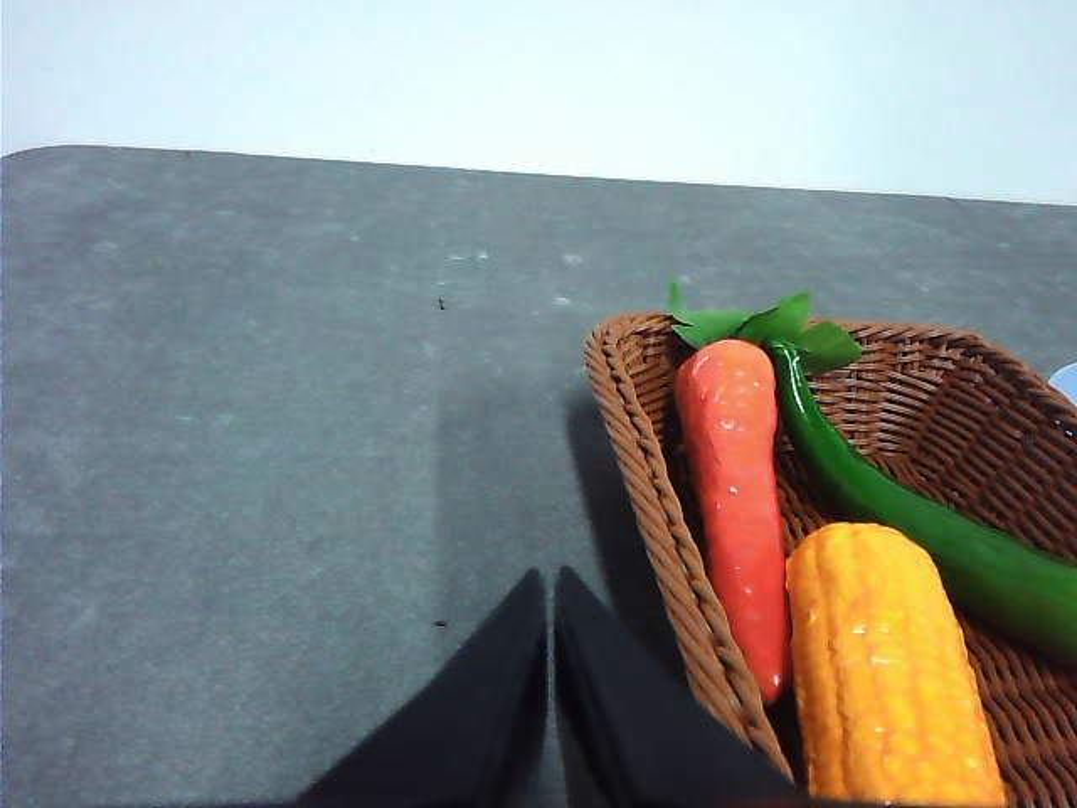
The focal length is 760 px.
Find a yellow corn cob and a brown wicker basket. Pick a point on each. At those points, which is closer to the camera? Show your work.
Yellow corn cob: pixel (884, 680), depth ≈ 19.4 cm
Brown wicker basket: pixel (936, 404), depth ≈ 36.0 cm
Compare the depths: 19.4 < 36.0
Closer: yellow corn cob
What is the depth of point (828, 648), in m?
0.209
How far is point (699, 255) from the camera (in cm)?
59.9
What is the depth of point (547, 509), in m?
0.326
